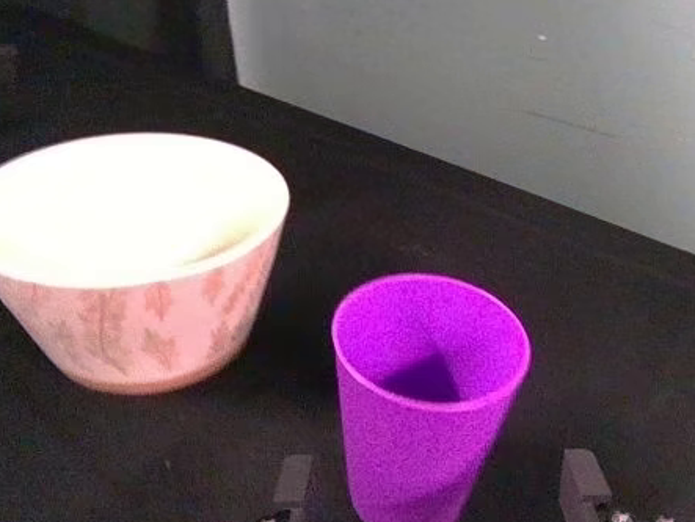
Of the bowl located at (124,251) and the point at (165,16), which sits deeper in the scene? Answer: the point at (165,16)
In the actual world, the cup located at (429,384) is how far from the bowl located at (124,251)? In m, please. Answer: ~0.186m
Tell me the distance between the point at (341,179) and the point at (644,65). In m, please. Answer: ~0.400m
